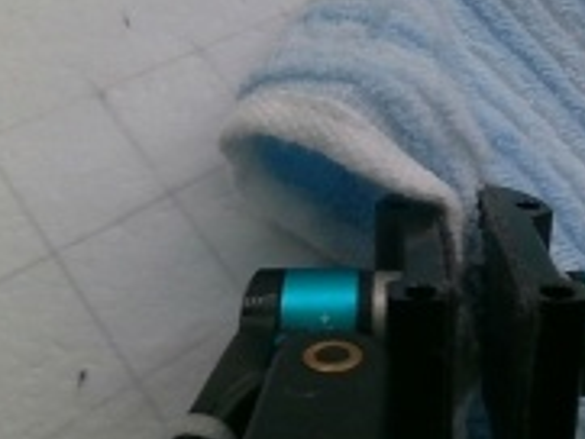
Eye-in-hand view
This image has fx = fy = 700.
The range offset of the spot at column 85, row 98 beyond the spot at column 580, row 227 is 21 millimeters.
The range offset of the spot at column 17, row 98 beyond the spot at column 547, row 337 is 50 millimeters.
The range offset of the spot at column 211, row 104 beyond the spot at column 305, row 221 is 30 millimeters.
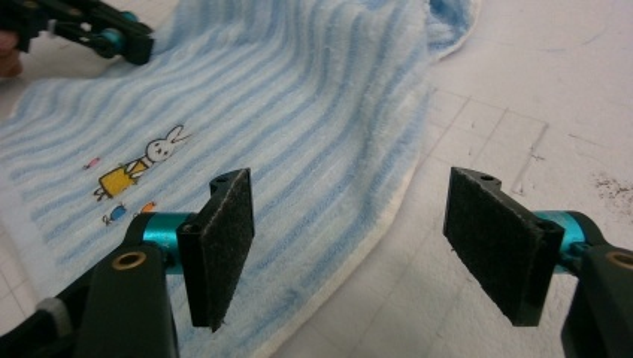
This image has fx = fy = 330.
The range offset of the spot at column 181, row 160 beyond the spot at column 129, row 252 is 114 millimeters.
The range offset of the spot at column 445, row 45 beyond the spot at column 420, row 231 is 75 millimeters.
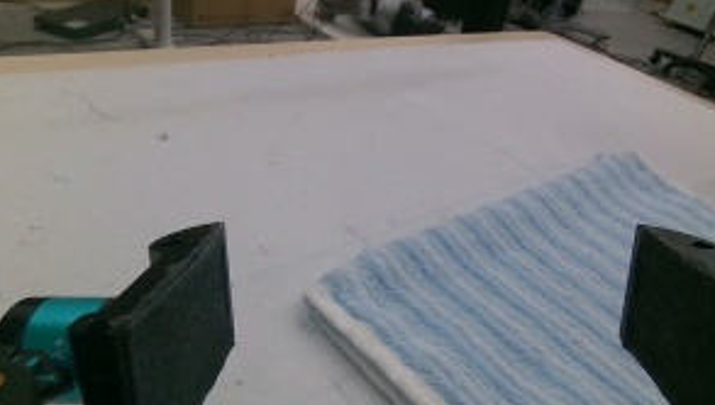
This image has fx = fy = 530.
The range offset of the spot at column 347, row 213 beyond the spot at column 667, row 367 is 171 millimeters.
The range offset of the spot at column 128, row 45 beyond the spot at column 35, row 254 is 1760 millimeters.
